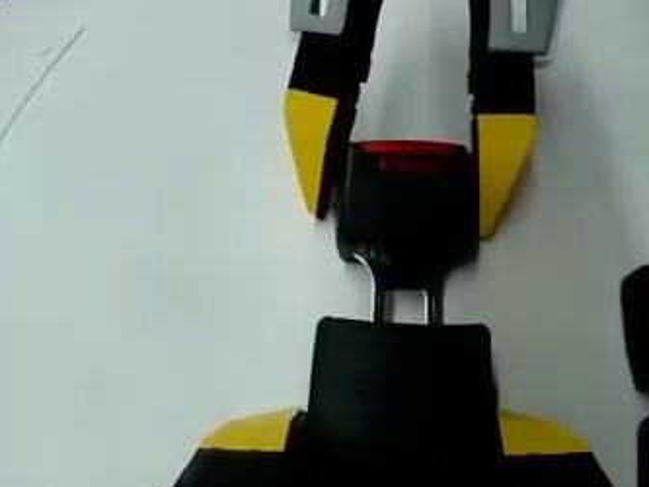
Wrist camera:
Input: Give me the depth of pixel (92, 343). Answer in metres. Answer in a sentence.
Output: The depth of pixel (92, 343) is 0.155 m.
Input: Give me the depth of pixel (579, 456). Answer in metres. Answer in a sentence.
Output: The depth of pixel (579, 456) is 0.068 m.
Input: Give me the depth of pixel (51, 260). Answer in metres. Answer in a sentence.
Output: The depth of pixel (51, 260) is 0.180 m.
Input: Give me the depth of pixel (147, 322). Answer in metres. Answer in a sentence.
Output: The depth of pixel (147, 322) is 0.156 m.
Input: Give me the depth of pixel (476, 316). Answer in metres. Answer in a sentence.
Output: The depth of pixel (476, 316) is 0.139 m.
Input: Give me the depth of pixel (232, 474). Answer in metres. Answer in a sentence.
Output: The depth of pixel (232, 474) is 0.076 m.
